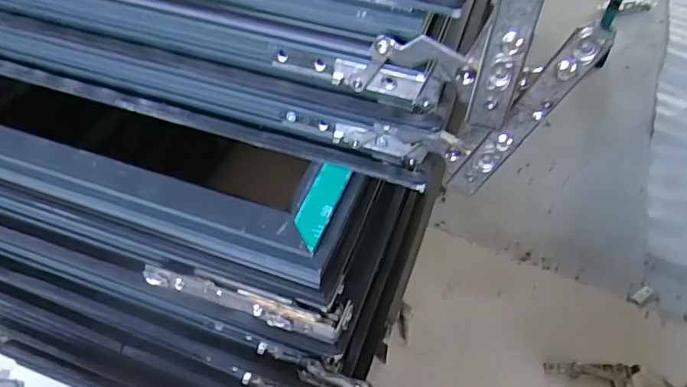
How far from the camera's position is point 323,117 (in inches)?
15.29

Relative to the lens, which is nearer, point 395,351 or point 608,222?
point 395,351

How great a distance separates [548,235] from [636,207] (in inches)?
8.96

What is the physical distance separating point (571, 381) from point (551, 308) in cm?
13.2

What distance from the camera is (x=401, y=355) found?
92.0 cm

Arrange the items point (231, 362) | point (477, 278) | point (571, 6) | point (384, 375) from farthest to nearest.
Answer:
point (571, 6), point (477, 278), point (384, 375), point (231, 362)

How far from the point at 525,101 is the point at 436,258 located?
30.21 inches

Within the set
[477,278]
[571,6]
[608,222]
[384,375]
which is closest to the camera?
[384,375]

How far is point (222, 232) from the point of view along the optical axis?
355 mm

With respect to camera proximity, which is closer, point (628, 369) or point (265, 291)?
point (265, 291)

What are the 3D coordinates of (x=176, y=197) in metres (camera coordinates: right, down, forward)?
(-0.114, 0.003, 0.363)

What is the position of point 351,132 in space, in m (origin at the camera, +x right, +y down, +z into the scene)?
(0.006, -0.044, 0.384)

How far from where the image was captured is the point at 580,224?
1140 mm

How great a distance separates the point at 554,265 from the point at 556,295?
0.07 m

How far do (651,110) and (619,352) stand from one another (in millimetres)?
730

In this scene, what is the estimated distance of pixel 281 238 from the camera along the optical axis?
0.35 metres

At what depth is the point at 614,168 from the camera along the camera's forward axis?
123.2 centimetres

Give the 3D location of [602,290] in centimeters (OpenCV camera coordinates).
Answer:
(50.2, 18.8, 103.1)

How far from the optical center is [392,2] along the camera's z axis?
0.951ft

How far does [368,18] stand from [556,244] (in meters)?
0.93

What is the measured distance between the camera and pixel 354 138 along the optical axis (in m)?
0.38

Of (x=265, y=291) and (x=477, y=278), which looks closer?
(x=265, y=291)

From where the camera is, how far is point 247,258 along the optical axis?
1.166 feet
